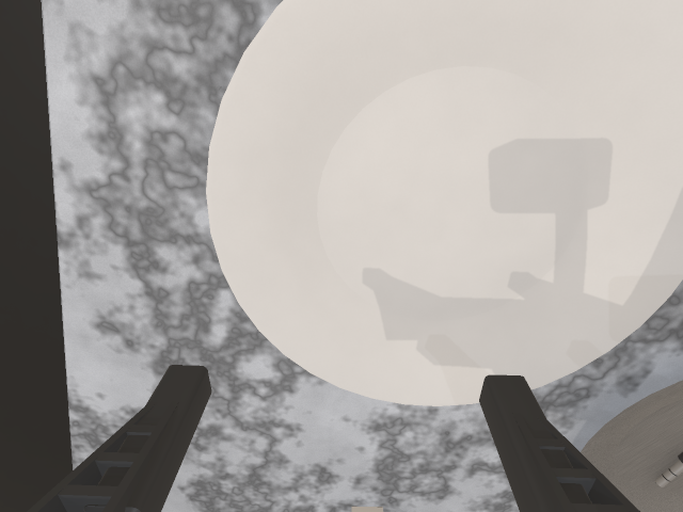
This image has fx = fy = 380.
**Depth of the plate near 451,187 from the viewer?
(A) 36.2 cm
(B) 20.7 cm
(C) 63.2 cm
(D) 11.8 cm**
(B)

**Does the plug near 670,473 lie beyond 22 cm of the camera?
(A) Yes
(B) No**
(A)

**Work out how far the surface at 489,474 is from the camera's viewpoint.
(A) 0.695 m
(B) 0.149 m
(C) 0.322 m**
(C)

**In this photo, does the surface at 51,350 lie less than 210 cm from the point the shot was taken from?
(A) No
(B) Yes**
(B)

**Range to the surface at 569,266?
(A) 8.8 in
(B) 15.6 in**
(A)

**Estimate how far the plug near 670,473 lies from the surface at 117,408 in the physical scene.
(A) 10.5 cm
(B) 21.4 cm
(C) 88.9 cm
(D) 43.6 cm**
(D)

